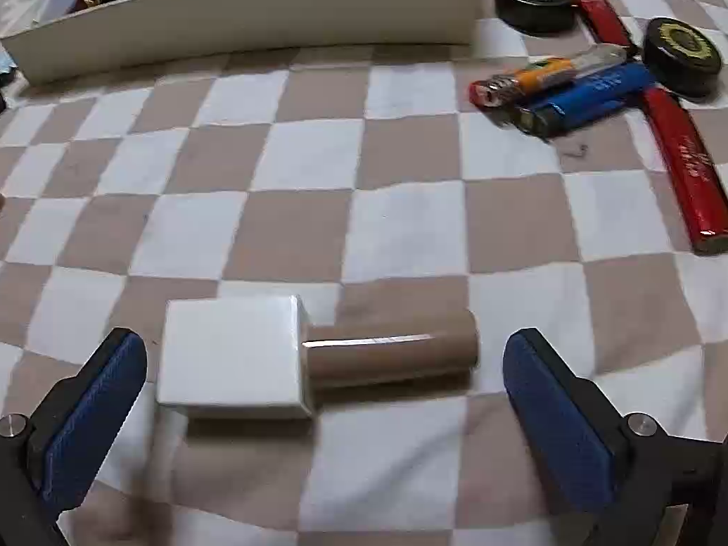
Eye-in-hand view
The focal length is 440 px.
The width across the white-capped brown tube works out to 0.6 inches.
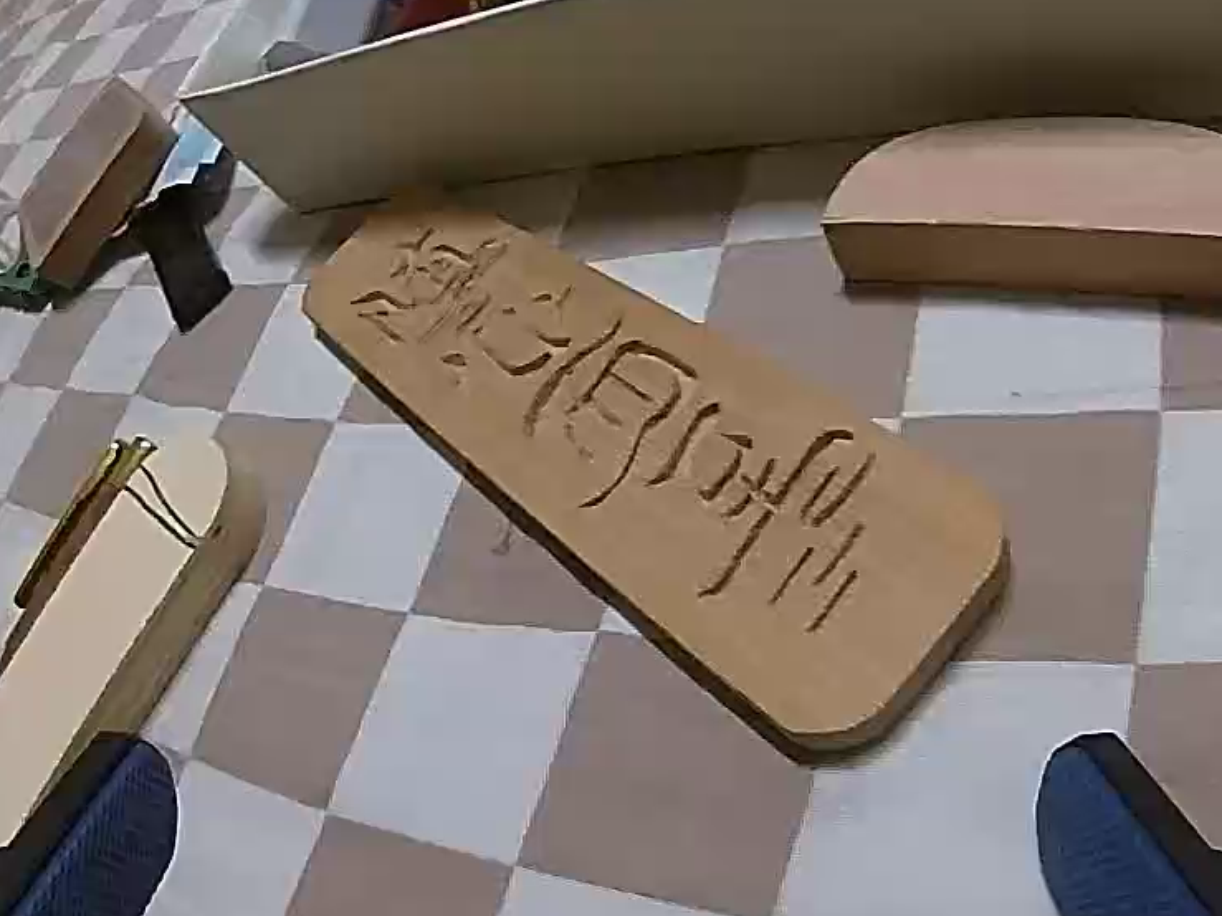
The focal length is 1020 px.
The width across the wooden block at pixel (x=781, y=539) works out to 1.7 inches.
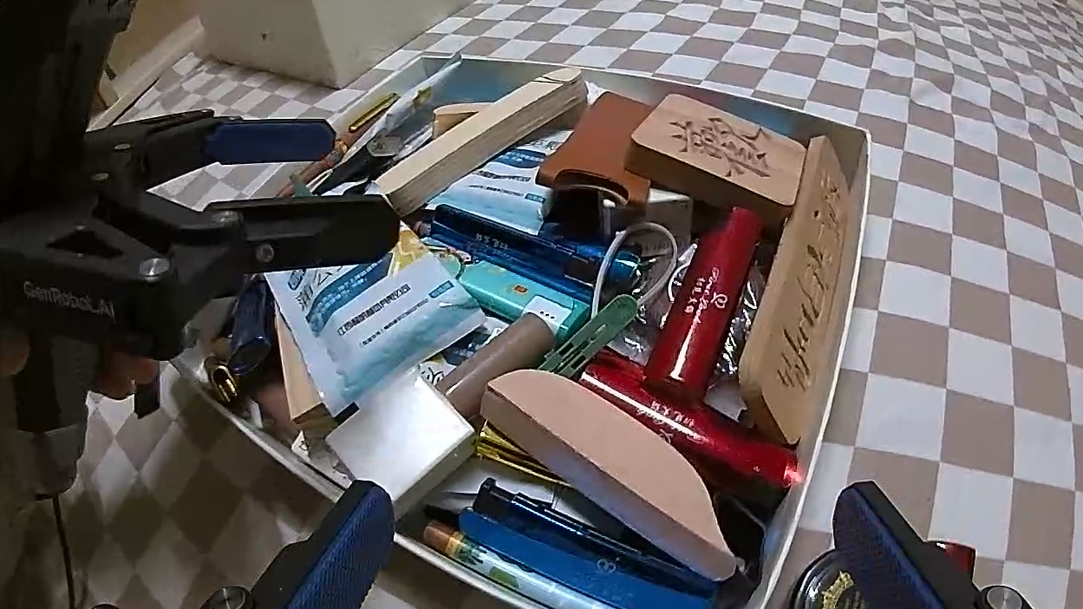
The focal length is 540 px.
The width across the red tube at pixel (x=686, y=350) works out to 0.9 inches.
